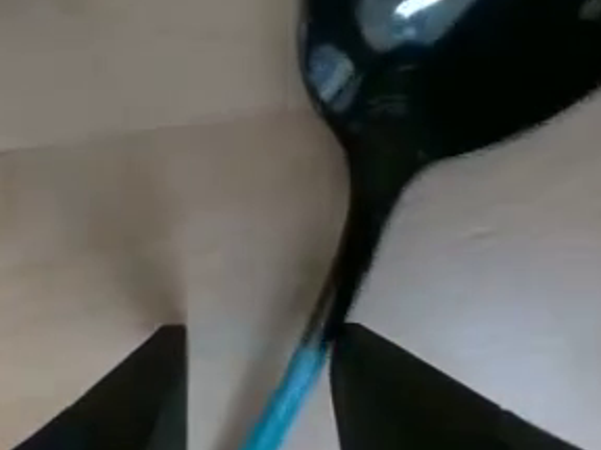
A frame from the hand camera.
camera range to the spoon at [437, 44]: 8.5 cm
distance from point [149, 355] to the spoon at [437, 44]: 5.4 cm
range point [357, 213] to point [378, 167]: 0.9 cm
farther target (point [230, 346], point [476, 411]): Point [230, 346]
point-to-point distance point [253, 415]–point [524, 330]: 5.0 cm
3D dist point [230, 346] to point [476, 411]: 4.9 cm
